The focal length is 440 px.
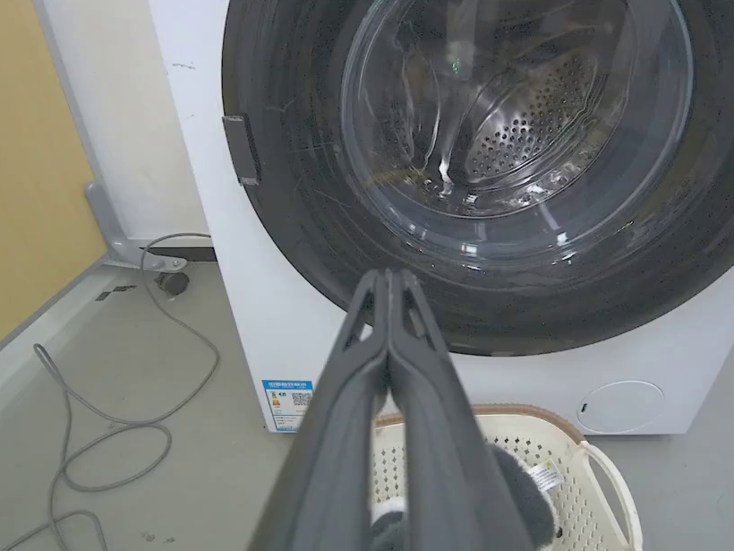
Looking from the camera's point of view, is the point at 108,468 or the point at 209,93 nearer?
the point at 209,93

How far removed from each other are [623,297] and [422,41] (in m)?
0.315

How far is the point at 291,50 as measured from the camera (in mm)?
355

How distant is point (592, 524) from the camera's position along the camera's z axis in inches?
17.39

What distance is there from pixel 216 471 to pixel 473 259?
50.2 cm

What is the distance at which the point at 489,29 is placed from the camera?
379 millimetres

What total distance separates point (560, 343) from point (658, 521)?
31.0 cm

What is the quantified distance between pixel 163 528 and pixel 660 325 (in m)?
0.691

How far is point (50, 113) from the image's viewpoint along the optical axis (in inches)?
36.19

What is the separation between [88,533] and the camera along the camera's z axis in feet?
2.015

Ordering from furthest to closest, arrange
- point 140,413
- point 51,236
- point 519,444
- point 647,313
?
point 51,236 → point 140,413 → point 519,444 → point 647,313

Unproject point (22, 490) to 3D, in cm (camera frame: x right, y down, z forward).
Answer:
(-51.7, 32.3, 68.0)

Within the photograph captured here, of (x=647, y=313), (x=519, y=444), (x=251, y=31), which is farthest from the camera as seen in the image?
(x=519, y=444)

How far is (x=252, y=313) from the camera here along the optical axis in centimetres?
54.5

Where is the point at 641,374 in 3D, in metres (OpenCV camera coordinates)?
(0.352, 0.129, 0.540)

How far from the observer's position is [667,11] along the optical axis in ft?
1.079

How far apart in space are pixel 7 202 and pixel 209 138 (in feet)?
2.216

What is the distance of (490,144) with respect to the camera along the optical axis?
446mm

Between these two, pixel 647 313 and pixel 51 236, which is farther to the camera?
pixel 51 236

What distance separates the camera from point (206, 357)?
891 mm

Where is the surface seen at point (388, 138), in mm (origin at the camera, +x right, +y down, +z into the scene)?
(22, -140, 441)

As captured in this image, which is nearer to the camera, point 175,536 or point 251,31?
point 251,31

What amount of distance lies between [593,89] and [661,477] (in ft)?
1.760
